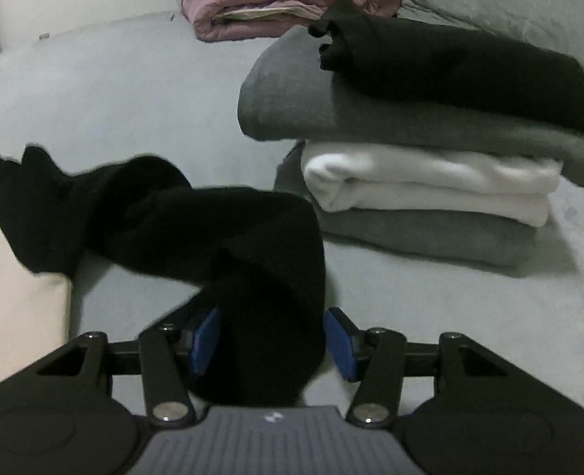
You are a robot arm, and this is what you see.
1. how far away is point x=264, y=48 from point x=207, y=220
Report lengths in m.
0.529 m
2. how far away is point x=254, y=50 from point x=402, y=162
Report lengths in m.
0.512 m
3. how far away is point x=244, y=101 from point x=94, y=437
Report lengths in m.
0.186 m
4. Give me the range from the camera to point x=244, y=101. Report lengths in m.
0.191 m
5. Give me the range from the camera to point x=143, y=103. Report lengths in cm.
38.2 cm
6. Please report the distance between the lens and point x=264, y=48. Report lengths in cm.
57.8 cm
